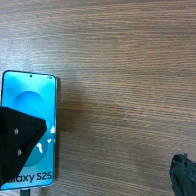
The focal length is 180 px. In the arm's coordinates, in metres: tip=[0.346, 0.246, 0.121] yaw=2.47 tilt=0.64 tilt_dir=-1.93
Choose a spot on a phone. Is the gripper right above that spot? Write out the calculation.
Phone: pixel (29, 95)
Going straight down, the gripper lands at: (109, 143)
Error right in the picture ≈ -0.095 m
Error up in the picture ≈ 0.059 m
Picture right, in the arm's axes = (cos(yaw), sin(yaw)) = (cos(2.47), sin(2.47)) = (-0.783, 0.622)
Picture up, in the arm's axes = (-sin(yaw), cos(yaw)) = (-0.622, -0.783)
Move = error right · picture right + error up · picture up = -0.095 · (-0.783, 0.622) + 0.059 · (-0.622, -0.783) = (0.038, -0.105) m
Goal = tip + move = (0.346, 0.246) + (0.038, -0.105) = (0.384, 0.141) m
Length of the move = √(0.038² + (-0.105)²) = 0.112 m
Lined up (within 0.02 m)? 0.112 ≥ 0.02, so no
